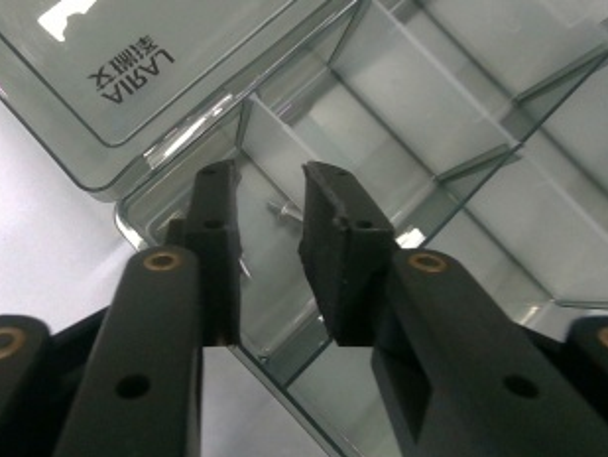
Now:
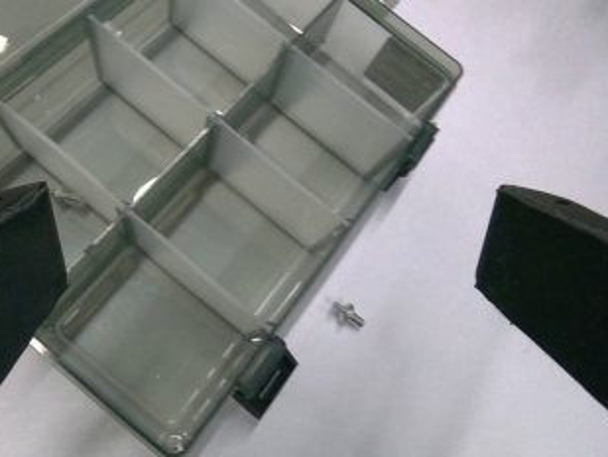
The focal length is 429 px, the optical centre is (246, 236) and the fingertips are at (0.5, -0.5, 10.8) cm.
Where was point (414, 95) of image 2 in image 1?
out of view
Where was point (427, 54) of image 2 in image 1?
out of view
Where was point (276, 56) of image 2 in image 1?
[580, 59]
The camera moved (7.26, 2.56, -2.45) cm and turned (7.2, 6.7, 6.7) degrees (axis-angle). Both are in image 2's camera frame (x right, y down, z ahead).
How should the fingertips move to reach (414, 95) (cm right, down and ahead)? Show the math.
Match in image 1: out of view, so can't triangulate
Depth by eye ≈ 21.2 cm
Right of the camera = (x - centre x) × depth / focal length = (414 - 246) × 21.2 / 429 = 8.3 cm
Down from the camera = (y - centre y) × depth / focal length = (95 - 236) × 21.2 / 429 = -7.0 cm
From the fingertips = (right, down, depth) - fingertips = (8.3, -7.0, 21.2) - (0.5, -0.5, 10.8) = (7.8, -6.5, 10.4) cm
If I closed now, would that point be between the fingertips? no
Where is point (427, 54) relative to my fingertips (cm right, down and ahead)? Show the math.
Match in image 1: out of view, so can't triangulate
Depth by eye ≈ 19.2 cm
Right of the camera = (x - centre x) × depth / focal length = (427 - 246) × 19.2 / 429 = 8.1 cm
Down from the camera = (y - centre y) × depth / focal length = (54 - 236) × 19.2 / 429 = -8.1 cm
From the fingertips = (right, down, depth) - fingertips = (8.1, -8.1, 19.2) - (0.5, -0.5, 10.8) = (7.6, -7.6, 8.4) cm
If I closed now, would that point be between the fingertips? no
